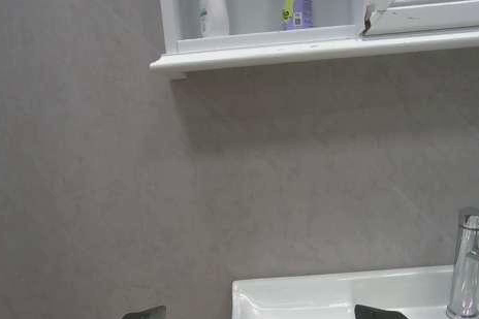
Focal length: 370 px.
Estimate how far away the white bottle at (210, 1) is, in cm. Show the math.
Physical size ≈ 3.7 cm
Edge pixels: (199, 2), (225, 0)
Size in pixels = √((225 - 199)² + (2 - 0)²) = 26 px
Depth = focal length × physical size / size in pixels = 370 × 3.7 / 26 = 52.7 cm
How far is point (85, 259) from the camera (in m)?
0.694
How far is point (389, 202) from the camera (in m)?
0.651
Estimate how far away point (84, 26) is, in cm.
59.1
